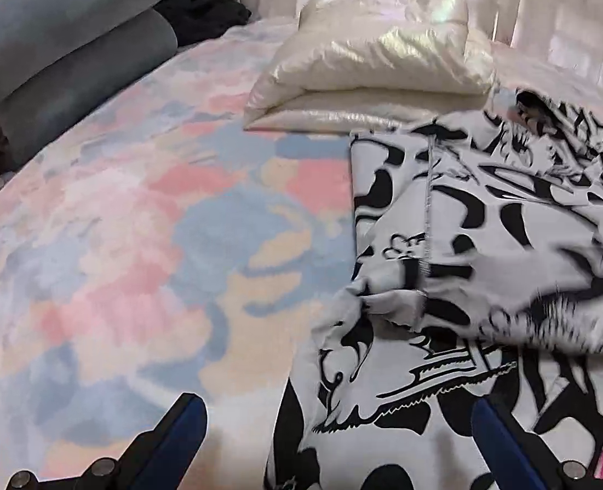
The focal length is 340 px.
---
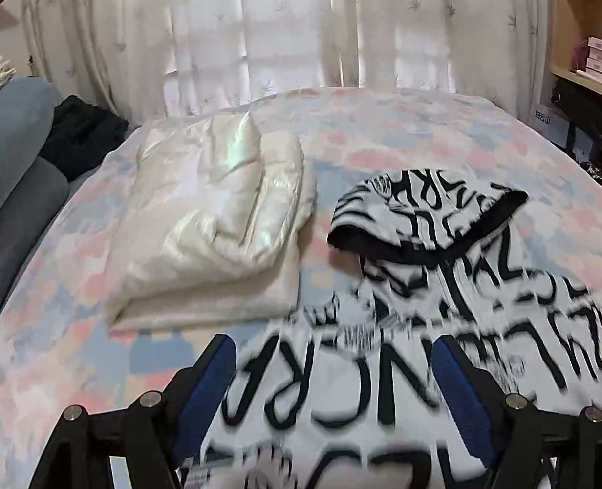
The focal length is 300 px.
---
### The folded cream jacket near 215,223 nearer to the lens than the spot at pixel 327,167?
Yes

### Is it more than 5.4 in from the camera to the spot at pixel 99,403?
Yes

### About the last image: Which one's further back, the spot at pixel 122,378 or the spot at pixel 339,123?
The spot at pixel 339,123

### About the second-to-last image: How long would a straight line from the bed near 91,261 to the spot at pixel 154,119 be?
11.5 in

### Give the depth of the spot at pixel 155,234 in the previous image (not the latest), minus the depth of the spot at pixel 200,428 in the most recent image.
6.6 in

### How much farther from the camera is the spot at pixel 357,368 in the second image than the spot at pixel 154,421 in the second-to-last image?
5.7 in

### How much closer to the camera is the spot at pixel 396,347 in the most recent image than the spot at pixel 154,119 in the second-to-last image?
5.7 in

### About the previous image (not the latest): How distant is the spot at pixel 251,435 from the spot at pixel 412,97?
12.9 in

